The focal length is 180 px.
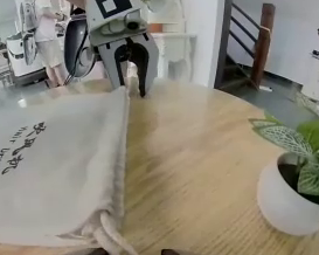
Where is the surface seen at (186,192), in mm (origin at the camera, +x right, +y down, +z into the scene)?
(23, 53, 142)

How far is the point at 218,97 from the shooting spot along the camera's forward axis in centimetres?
33.3

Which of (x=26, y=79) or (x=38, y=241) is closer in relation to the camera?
(x=38, y=241)

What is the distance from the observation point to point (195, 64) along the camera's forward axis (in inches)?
69.13

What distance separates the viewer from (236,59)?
12.706ft

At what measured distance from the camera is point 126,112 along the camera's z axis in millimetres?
248

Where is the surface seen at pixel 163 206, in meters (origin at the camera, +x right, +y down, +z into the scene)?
(0.005, 0.061, 0.129)

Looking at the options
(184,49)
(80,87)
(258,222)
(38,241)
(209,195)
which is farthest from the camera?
(184,49)

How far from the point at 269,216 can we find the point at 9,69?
168.31 inches

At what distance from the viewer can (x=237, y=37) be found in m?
2.96

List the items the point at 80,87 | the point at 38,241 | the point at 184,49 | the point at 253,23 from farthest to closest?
the point at 253,23, the point at 184,49, the point at 80,87, the point at 38,241

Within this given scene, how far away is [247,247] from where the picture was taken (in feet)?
0.32

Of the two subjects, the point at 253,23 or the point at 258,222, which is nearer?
the point at 258,222

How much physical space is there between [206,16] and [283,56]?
9.151 feet

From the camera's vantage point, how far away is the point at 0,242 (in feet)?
0.27

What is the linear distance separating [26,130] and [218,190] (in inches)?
10.38

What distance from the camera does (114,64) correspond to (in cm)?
30.5

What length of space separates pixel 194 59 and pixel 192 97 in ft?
5.14

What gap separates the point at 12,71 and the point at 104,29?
12.258 feet

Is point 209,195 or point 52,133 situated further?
point 52,133

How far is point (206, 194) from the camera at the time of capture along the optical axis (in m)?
0.14

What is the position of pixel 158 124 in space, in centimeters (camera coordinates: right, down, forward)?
(-0.1, -0.4, 24.2)

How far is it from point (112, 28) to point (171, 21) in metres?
1.61
